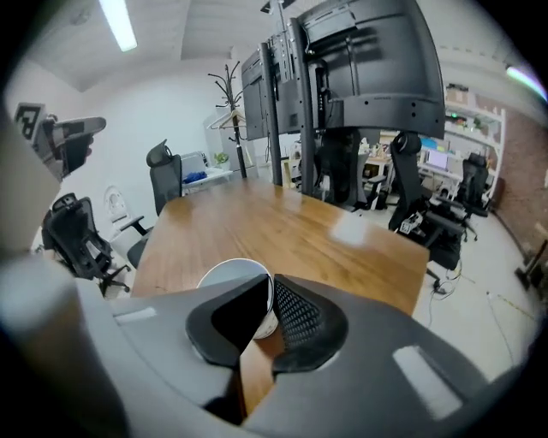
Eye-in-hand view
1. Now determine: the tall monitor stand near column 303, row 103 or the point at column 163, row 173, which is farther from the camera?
The point at column 163, row 173
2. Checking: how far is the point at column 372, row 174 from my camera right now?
2.332 meters
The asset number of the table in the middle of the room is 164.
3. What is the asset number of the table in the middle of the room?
Asset number 164.
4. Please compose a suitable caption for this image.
A robotic gripper reaches towards a white cup in an office workspace.
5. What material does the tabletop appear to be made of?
The tabletop appears to be made of wood.
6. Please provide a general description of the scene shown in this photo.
The photo shows an office or workshop space with white walls, seen through a wide-angle camera above a dark gripper. A table stands in the middle, with large screens on upright supports beside it and several office chairs around the room. Shelves and cluttered desks are visible in the background on the right.
